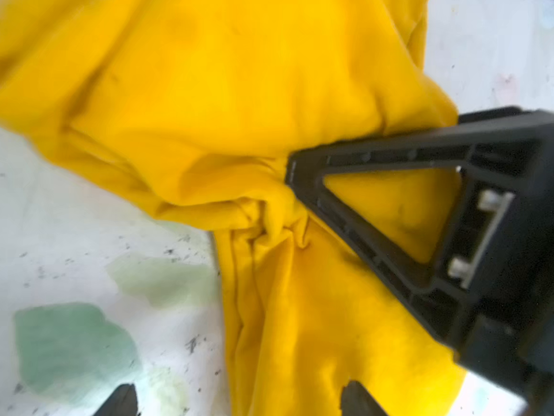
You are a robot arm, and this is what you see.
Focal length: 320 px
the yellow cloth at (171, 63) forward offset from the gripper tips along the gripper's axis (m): 0.037
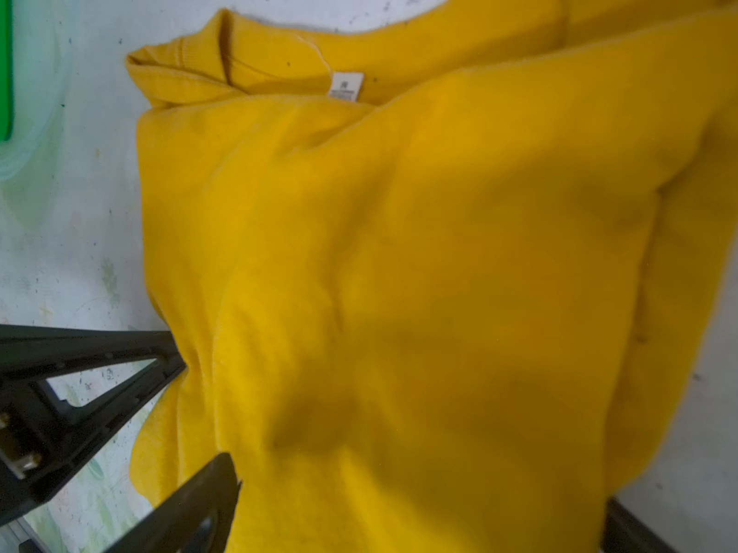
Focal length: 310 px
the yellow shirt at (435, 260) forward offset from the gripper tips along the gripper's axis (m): 0.021
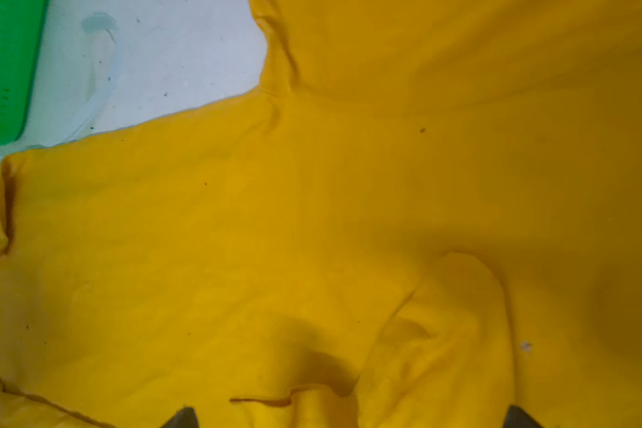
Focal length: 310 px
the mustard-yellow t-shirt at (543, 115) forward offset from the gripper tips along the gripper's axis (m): 0.077
